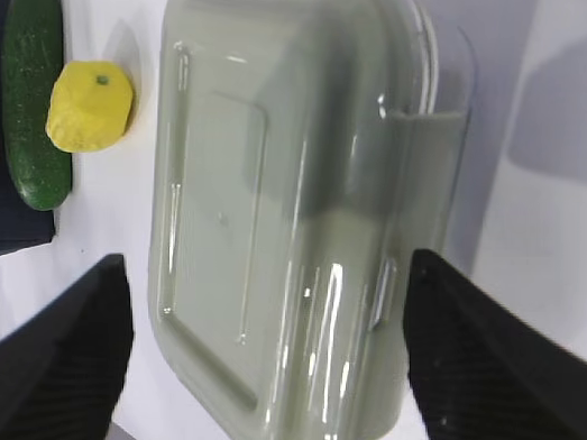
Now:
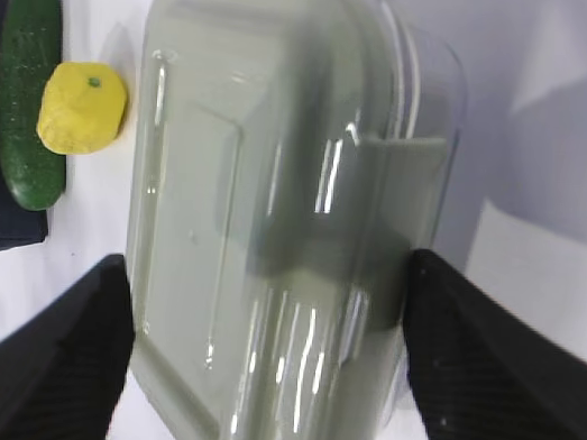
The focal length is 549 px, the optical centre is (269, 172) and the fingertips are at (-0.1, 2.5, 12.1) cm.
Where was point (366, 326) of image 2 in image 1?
[395, 290]
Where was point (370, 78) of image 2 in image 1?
[393, 57]
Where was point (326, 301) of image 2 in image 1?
[357, 270]
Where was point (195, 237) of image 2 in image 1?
[224, 218]
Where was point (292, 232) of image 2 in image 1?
[322, 210]
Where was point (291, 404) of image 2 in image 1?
[325, 373]
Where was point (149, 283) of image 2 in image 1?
[178, 267]
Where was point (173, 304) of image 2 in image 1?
[204, 285]
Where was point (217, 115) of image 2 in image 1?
[241, 101]
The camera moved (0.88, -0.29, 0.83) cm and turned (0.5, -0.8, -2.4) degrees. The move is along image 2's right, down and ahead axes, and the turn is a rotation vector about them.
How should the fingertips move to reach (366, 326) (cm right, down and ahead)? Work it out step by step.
Same point in image 1: (395, 290)
Lens distortion: small
Without the rotation = (395, 290) rotated by (-0.5, 0.8, 2.4) degrees = (398, 301)
Parallax in x = 398 − 366 = 32 px
Pixels from centre = 398 − 269 = 129 px
Depth = (focal length × move right − pixels from centre × move ahead) ÷ parallax = (549 × 0.88 − 129 × 0.83) ÷ 32 = (483.12 − 107.07) ÷ 32 = 376.05 ÷ 32 = 11.8 cm
Right of the camera = (x − centre x) × depth ÷ focal length = (366 − 269) × 11.8 ÷ 549 = 2.1 cm
Down from the camera = (y − centre y) × depth ÷ focal length = (326 − 172) × 11.8 ÷ 549 = 3.3 cm
From the fingertips = (right, down, depth) − fingertips = (2.1, 3.3, 11.8) − (-0.1, 2.5, 12.1) = (2.2, 0.8, -0.3) cm
Would closing now pinch that exact spot? maybe
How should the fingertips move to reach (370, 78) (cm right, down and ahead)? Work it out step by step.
Same point in image 1: (393, 57)
Lens distortion: small
Without the rotation = (393, 57) rotated by (-0.5, 0.8, 2.4) degrees = (405, 67)
Parallax in x = 405 − 370 = 35 px
Pixels from centre = 405 − 269 = 136 px
Depth = (focal length × move right − pixels from centre × move ahead) ÷ parallax = (549 × 0.88 − 136 × 0.83) ÷ 35 = (483.12 − 112.88) ÷ 35 = 370.24 ÷ 35 = 10.6 cm
Right of the camera = (x − centre x) × depth ÷ focal length = (370 − 269) × 10.6 ÷ 549 = 2.0 cm
Down from the camera = (y − centre y) × depth ÷ focal length = (78 − 172) × 10.6 ÷ 549 = -1.8 cm
From the fingertips = (right, down, depth) − fingertips = (2.0, -1.8, 10.6) − (-0.1, 2.5, 12.1) = (2.1, -4.3, -1.5) cm
Would closing now pinch that exact spot? no
